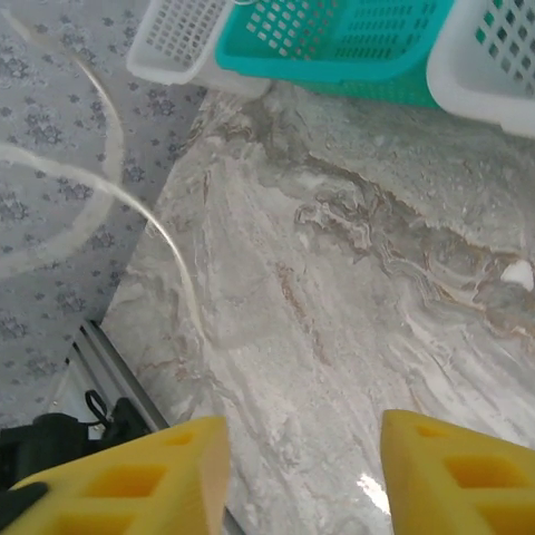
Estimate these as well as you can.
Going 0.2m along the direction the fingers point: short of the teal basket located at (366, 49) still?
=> yes
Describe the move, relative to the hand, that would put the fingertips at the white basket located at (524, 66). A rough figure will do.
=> The fingertips need to go 0.14m to the right, 0.07m up and 0.23m forward.
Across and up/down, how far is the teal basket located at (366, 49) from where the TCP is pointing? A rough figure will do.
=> Move 0.07m to the right and 0.09m up to align with the teal basket located at (366, 49).
